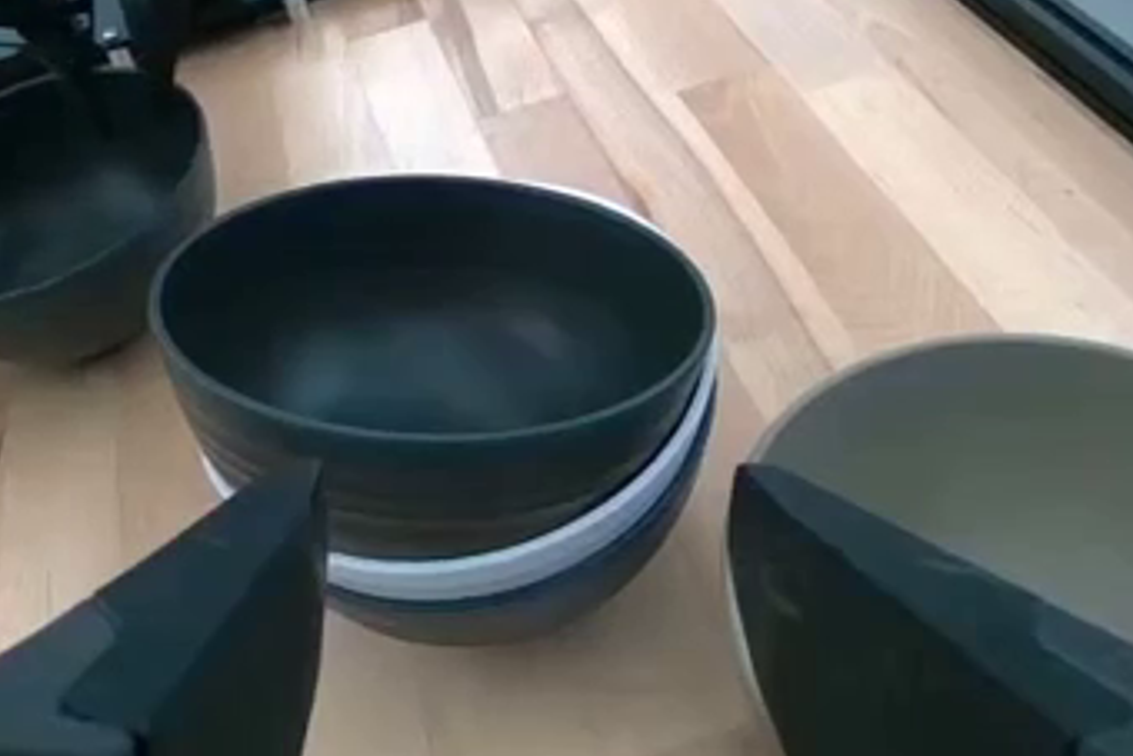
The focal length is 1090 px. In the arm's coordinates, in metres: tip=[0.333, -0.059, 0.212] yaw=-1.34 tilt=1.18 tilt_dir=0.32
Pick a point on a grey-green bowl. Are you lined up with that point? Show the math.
Grey-green bowl: pixel (1078, 511)
Spot straight below the gripper: below the image
Error right in the image ≈ 0.132 m
Error up in the image ≈ 0.122 m
Image right, in the arm's axes = (cos(yaw), sin(yaw)) = (cos(-1.34), sin(-1.34)) = (0.229, -0.973)
Image up, in the arm's axes = (-sin(yaw), cos(yaw)) = (0.973, 0.229)
Move = error right × image right + error up × image up = 0.132 × (0.229, -0.973) + 0.122 × (0.973, 0.229) = (0.149, -0.100) m
New position = tip + move = (0.333, -0.059) + (0.149, -0.100) = (0.482, -0.159) m
Length of the move = √(0.149² + (-0.100)²) = 0.179 m
Lined up (within 0.02 m)? 0.179 ≥ 0.02, so no
